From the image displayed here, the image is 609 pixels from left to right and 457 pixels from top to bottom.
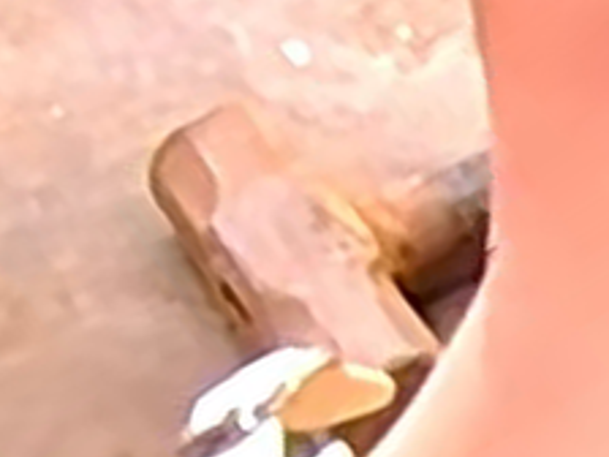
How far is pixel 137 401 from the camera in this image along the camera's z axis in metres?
0.544

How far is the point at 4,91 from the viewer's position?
2.071ft

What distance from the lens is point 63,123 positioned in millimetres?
618

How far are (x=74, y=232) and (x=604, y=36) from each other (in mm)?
322

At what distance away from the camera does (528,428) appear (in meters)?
0.293

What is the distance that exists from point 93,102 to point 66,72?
0.049 ft

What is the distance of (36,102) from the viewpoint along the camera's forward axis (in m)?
0.625

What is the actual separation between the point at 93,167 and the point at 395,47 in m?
0.096

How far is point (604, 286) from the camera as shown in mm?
284

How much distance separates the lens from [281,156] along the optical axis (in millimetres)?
558

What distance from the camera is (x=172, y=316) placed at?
566 millimetres

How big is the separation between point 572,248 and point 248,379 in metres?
0.160

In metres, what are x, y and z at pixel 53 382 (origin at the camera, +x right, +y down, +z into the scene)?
(-0.064, 0.039, 0.554)

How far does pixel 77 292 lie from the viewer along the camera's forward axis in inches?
22.67

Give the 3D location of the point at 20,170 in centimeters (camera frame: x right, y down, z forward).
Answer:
(-8.0, -1.6, 60.5)

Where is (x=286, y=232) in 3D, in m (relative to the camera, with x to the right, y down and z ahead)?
(-0.004, 0.001, 0.534)
